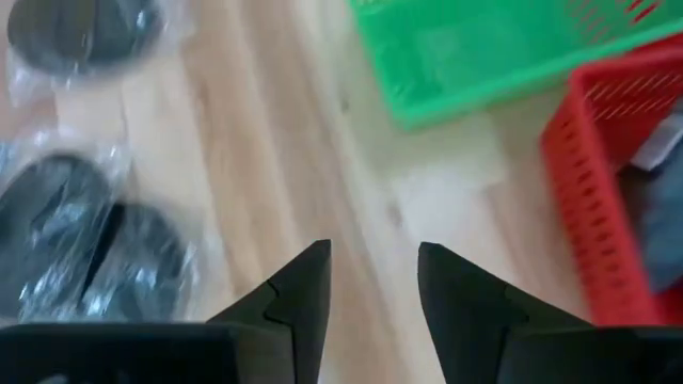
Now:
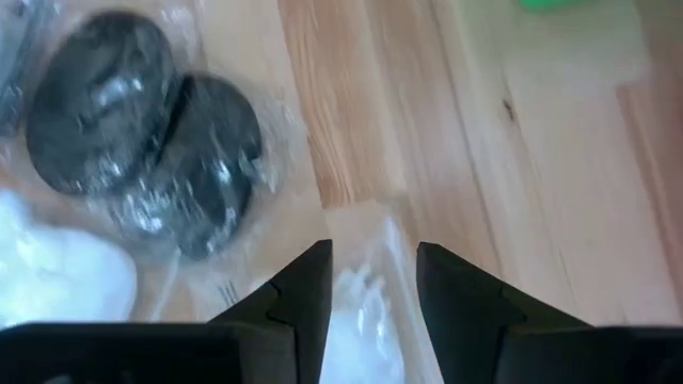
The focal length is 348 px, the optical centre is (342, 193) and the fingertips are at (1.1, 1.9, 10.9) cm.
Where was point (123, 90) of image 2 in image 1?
[61, 218]
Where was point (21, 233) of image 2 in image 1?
out of view
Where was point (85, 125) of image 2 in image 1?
[26, 252]
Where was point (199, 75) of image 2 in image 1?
[128, 203]
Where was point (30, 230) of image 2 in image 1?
out of view
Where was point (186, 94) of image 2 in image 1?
[118, 219]
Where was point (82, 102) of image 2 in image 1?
[25, 233]
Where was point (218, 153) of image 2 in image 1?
[145, 265]
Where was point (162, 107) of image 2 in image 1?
[96, 229]
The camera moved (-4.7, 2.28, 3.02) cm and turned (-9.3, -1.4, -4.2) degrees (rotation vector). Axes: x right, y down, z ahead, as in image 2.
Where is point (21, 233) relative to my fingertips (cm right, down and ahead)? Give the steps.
In image 1: out of view, so can't triangulate
Depth: about 15.6 cm
Right of the camera = (x - centre x) * depth / focal length = (21 - 342) * 15.6 / 348 = -14.4 cm
Down from the camera = (y - centre y) * depth / focal length = (233 - 193) * 15.6 / 348 = 1.8 cm
Offset = (right, down, depth) - fingertips = (-14.4, 1.8, 15.6) - (1.1, 1.9, 10.9) = (-15.5, -0.1, 4.7) cm
Between the fingers? no
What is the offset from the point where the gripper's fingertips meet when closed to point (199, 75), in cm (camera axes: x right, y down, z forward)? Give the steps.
In image 1: (128, 203)
Lens distortion: small
With the camera's turn undone = (128, 203) rotated by (9.3, 1.4, 4.2) degrees = (139, 131)
Parallax in x = 139 - 199 = -60 px
Pixels from centre = 139 - 342 = -203 px
Depth = (focal length * move right - pixels from centre * move ahead) / parallax = (348 * (-4.7) - (-203) * 3.02) / (-60) = (-1635.6 - (-613.06)) / (-60) = -1022.54 / (-60) = 17.0 cm
Right of the camera = (x - centre x) * depth / focal length = (199 - 342) * 17.0 / 348 = -7.0 cm
Down from the camera = (y - centre y) * depth / focal length = (75 - 193) * 17.0 / 348 = -5.8 cm
Offset = (right, down, depth) - fingertips = (-7.0, -5.8, 17.0) - (1.1, 1.9, 10.9) = (-8.1, -7.7, 6.1) cm
Between the fingers? no
